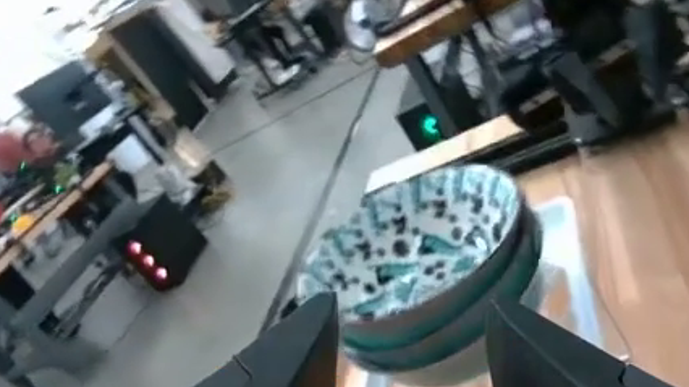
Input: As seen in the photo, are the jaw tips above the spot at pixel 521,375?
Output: yes
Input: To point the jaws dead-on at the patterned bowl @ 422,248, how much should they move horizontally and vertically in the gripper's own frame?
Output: 0.017 m to the right / 0.058 m down
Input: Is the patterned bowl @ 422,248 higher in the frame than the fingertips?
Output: yes
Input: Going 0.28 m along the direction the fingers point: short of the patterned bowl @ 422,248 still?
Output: no
